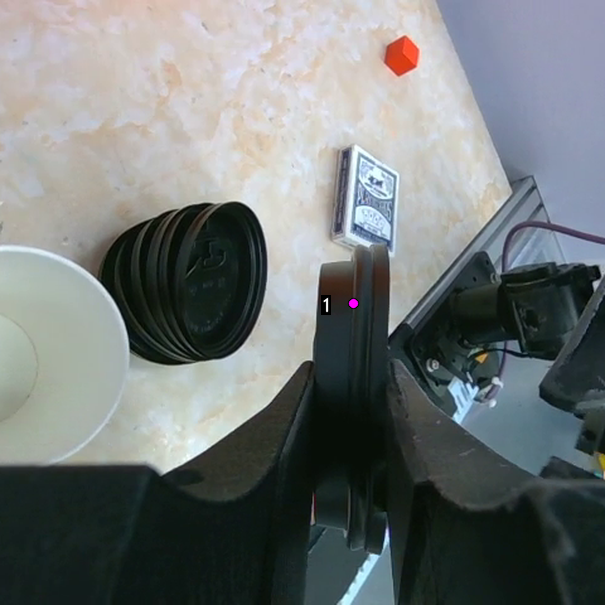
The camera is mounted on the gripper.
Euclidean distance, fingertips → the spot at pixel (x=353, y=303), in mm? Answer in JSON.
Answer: {"estimate_mm": 28}
